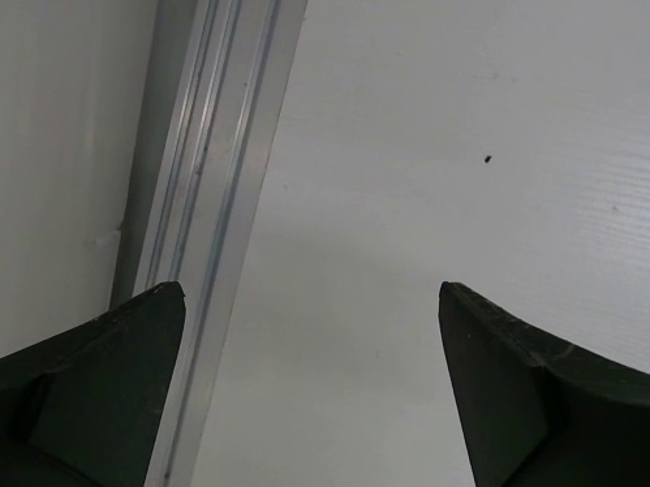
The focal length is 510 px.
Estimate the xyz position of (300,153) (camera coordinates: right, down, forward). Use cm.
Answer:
(-1.6, -5.8, 32.6)

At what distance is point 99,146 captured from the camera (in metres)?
0.39

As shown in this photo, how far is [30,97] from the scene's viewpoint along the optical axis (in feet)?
1.02

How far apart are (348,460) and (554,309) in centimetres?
15.5

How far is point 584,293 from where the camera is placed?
10.82 inches

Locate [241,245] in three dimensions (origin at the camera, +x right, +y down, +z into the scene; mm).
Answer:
(-58, 1, 353)

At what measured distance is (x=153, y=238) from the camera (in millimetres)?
403

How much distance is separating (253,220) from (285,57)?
11.1cm

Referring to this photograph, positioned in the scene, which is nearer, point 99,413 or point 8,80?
point 99,413

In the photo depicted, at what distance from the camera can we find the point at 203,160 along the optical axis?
37.2 cm

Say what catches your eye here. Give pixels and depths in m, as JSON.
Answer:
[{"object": "aluminium rail", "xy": [212, 179], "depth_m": 0.365}]

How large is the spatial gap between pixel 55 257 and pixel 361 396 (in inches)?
9.43

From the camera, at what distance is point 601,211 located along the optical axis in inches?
10.68

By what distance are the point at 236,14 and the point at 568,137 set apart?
0.24 meters

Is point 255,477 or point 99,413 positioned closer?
point 99,413

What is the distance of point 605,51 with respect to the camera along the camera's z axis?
0.27 meters

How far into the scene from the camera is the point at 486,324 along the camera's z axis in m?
0.10

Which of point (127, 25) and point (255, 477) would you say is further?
point (127, 25)
